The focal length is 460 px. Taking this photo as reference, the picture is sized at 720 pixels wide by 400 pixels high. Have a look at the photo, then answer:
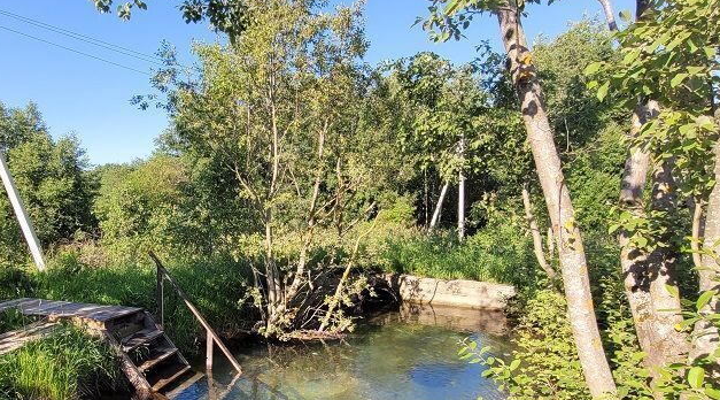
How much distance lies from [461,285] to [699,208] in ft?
34.9

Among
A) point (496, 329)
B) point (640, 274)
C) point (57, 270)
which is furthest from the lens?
point (496, 329)

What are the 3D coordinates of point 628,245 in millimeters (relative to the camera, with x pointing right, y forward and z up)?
(1561, 3080, -254)

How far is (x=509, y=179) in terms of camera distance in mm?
7443

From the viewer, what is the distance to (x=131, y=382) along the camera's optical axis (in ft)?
21.7

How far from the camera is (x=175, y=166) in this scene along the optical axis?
2502 centimetres

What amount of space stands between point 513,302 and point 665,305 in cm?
864

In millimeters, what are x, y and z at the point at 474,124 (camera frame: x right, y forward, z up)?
(1560, 6817, 1089)

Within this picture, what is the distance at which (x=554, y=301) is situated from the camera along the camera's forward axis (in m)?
5.04

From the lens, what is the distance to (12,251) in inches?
405

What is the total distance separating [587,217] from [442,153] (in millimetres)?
9917

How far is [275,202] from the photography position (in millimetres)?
8782

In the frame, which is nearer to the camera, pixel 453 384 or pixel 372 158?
pixel 453 384

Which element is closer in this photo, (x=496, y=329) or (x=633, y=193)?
(x=633, y=193)

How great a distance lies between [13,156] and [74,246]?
10970mm

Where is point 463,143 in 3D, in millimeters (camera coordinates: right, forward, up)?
(1491, 7262, 883)

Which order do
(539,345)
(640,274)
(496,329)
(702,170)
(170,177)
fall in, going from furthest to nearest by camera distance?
(170,177), (496,329), (539,345), (640,274), (702,170)

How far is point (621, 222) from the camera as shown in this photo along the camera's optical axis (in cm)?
290

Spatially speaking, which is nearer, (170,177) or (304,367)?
(304,367)

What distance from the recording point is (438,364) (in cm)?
852

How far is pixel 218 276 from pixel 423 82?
19.6 feet

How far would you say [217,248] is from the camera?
10.4 metres

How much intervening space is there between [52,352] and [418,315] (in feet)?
28.1
